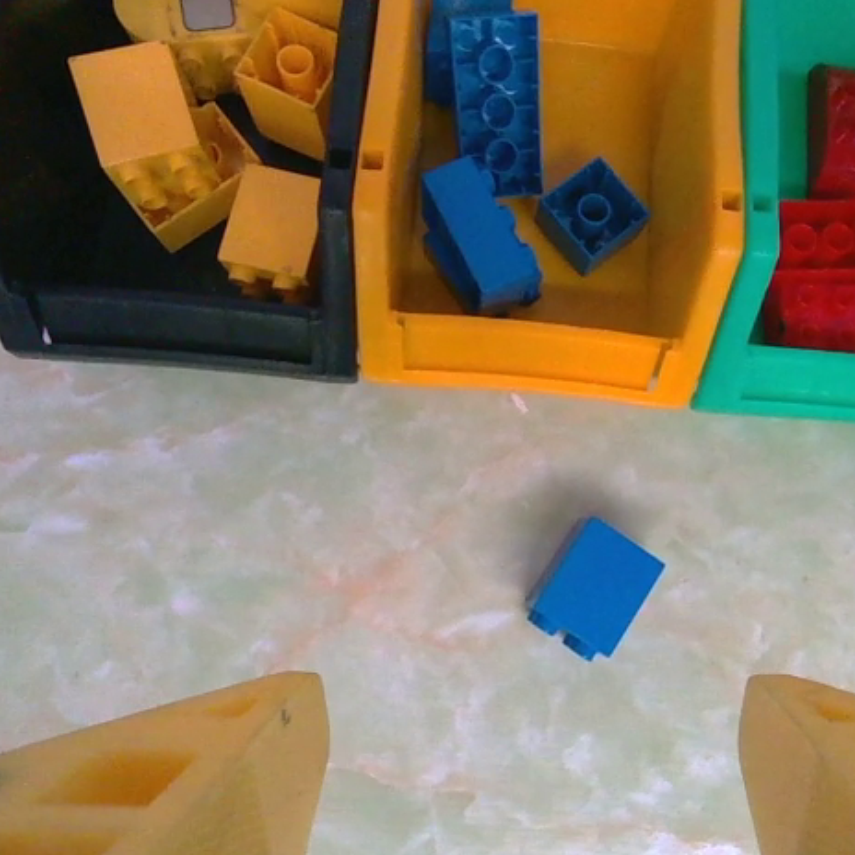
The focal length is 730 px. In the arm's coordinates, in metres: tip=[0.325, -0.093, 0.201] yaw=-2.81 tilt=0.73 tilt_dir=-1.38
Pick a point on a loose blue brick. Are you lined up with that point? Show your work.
Loose blue brick: pixel (596, 586)
Spot straight below the gripper: (475, 617)
Gap right in the image: about 0.040 m
Gap up in the image: about 0.012 m
Image right, in the arm's axes = (cos(yaw), sin(yaw)) = (cos(-2.81), sin(-2.81)) = (-0.946, -0.326)
Image up, in the arm's axes = (-sin(yaw), cos(yaw)) = (0.326, -0.946)
Move = gap right * image right + gap up * image up = 0.040 * (-0.946, -0.326) + 0.012 * (0.326, -0.946) = (-0.034, -0.024) m
Goal = tip + move = (0.325, -0.093) + (-0.034, -0.024) = (0.291, -0.117) m
Length of the move = sqrt((-0.034)^2 + (-0.024)^2) = 0.042 m
Lined up (within 0.02 m)? 0.042 >= 0.02, so no
